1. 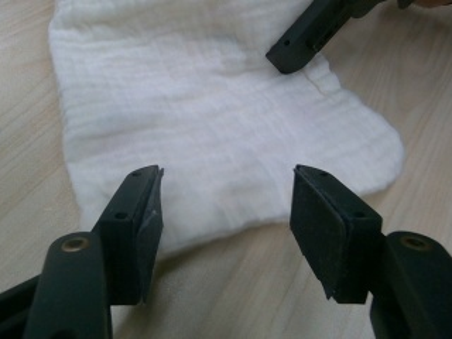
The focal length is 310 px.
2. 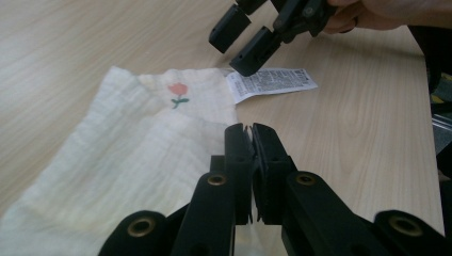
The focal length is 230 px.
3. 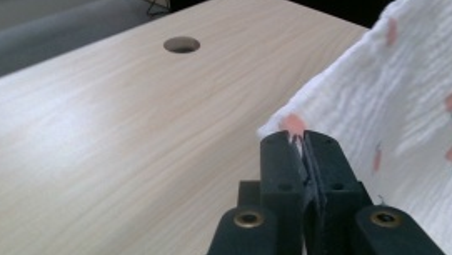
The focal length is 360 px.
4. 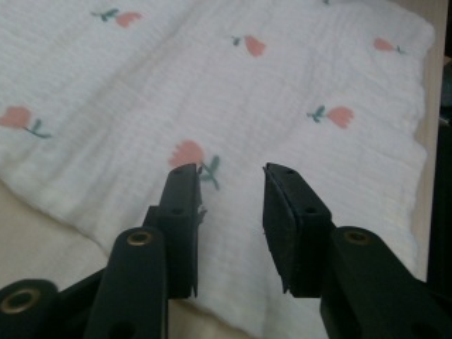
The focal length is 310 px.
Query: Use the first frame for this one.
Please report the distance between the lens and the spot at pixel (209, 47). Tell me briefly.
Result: 16.4 cm from the camera.
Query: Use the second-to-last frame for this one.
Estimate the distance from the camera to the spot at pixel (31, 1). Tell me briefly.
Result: Close to 142.4 cm.
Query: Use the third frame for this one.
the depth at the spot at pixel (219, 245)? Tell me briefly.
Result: I'd estimate 6.4 cm.
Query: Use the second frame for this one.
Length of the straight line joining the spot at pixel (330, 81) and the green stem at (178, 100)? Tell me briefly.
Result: Somewhere around 15.6 cm.
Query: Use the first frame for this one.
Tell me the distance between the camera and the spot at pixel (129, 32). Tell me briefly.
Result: Approximately 15.9 cm.
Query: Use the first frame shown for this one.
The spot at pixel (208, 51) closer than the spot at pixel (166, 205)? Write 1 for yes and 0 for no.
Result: 0
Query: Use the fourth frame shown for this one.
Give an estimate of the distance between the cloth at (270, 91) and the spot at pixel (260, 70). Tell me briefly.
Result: Around 1.8 cm.
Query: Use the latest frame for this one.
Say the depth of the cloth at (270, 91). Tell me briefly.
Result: 18.7 cm, roughly.
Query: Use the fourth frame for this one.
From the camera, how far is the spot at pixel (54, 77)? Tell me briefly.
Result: Roughly 15.4 cm.
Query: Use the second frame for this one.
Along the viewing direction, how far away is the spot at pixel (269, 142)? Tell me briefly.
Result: Around 9.1 cm.
